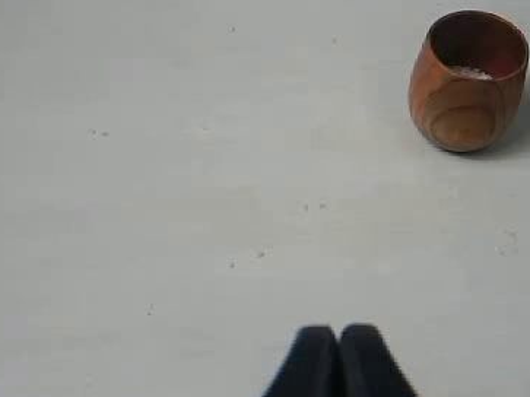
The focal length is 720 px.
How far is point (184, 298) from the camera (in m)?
0.425
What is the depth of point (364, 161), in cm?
49.6
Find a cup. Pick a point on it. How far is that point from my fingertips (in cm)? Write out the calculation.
Where the fingertips would meet: at (339, 381), depth ≈ 12.0 cm
Cup: at (488, 82), depth ≈ 43.9 cm
Ahead = object depth − fingertip depth = 43.9 − 12.0 = 31.9 cm
Right of the fingertips ≈ 9.5 cm
Down from the fingertips ≈ -9.7 cm
Total distance = √(ahead² + right² + down²) = √(31.9² + 9.5² + (-9.7)²) = 34.7 cm
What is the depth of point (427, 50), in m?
0.454
